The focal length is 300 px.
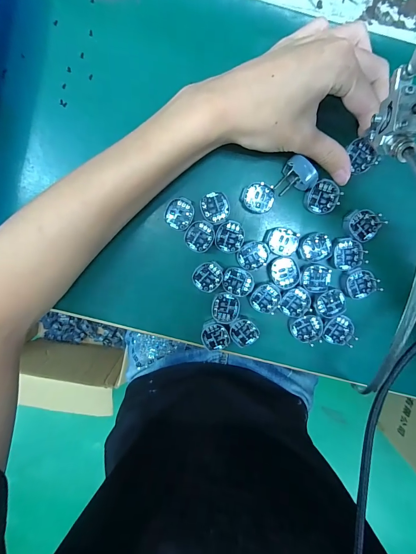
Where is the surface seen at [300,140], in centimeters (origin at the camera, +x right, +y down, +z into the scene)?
(6.8, -10.1, 21.9)

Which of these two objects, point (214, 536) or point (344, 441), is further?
point (344, 441)

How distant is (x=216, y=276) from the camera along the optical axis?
267 millimetres

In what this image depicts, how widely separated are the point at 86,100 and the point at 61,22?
62mm

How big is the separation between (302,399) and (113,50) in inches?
20.29

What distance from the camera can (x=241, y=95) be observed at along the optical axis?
0.648 feet

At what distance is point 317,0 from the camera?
9.39 inches

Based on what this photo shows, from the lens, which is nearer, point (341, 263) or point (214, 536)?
point (214, 536)

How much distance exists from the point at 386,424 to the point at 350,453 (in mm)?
165

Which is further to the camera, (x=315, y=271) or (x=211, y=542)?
(x=315, y=271)

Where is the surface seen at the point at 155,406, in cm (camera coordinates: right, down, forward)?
(-7.3, 18.0, 41.3)

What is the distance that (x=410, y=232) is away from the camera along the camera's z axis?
28.0cm

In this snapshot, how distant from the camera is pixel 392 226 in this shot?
0.286 m

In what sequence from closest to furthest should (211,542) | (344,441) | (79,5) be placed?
(211,542) < (79,5) < (344,441)

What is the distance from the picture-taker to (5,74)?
9.95 inches

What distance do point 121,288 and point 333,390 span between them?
104.3 cm

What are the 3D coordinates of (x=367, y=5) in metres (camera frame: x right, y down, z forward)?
(0.128, -0.218, 0.238)

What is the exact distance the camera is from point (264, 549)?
0.199 metres

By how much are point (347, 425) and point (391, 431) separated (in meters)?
0.137

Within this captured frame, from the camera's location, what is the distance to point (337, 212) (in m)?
0.266

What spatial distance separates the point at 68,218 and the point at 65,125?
10.8cm

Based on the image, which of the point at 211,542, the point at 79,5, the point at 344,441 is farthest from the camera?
the point at 344,441

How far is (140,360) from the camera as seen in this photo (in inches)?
20.41
